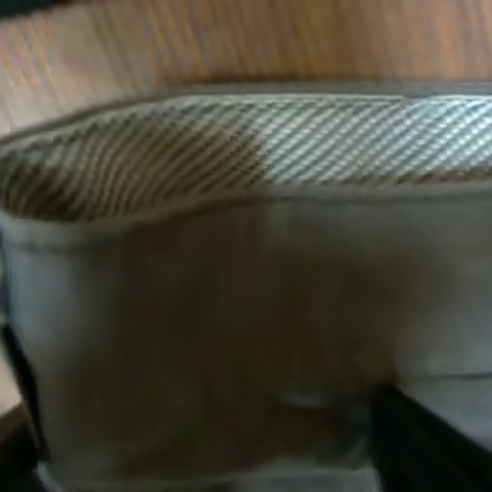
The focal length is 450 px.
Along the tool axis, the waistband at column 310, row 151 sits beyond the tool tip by 0.8 centimeters.
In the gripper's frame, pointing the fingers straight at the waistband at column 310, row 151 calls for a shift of 1.5 centimeters right and 5.3 centimeters up.
